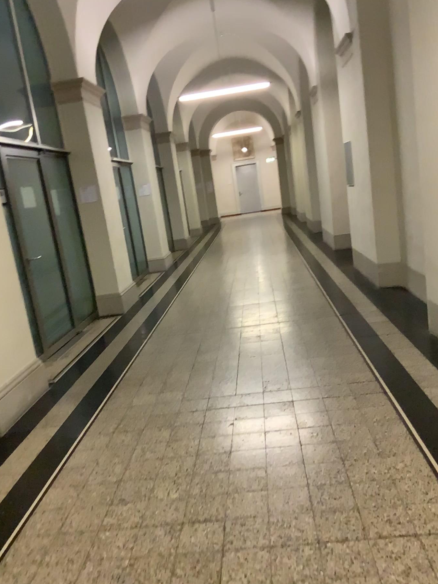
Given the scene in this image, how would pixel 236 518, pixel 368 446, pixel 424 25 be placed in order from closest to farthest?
pixel 236 518 < pixel 368 446 < pixel 424 25

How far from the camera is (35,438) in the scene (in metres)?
3.48

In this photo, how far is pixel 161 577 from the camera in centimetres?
207

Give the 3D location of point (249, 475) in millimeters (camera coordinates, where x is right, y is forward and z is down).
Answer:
(157, 2701, 956)

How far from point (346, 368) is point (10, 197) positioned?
3.07 meters

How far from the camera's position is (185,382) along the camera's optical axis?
13.5 ft

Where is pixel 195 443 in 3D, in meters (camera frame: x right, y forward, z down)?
(-0.14, 3.12, 0.91)

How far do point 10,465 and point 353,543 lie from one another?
2.10 meters

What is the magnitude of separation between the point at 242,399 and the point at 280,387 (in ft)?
1.04

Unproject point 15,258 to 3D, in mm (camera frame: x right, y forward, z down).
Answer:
(-1658, 4222, -270)

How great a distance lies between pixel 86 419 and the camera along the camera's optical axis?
370 cm

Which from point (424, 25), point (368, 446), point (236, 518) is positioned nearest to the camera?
point (236, 518)

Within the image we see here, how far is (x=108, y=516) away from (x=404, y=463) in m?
1.50

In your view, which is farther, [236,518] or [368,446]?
[368,446]

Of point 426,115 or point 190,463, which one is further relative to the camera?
point 426,115

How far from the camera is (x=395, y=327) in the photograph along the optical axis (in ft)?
15.3

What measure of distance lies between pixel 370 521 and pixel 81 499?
1446 mm

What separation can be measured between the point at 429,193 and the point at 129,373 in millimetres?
2891

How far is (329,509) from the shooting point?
2.34m

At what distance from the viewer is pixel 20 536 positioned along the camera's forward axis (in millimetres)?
2443

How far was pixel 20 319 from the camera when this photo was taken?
416 centimetres

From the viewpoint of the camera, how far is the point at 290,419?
128 inches

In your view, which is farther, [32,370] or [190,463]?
[32,370]
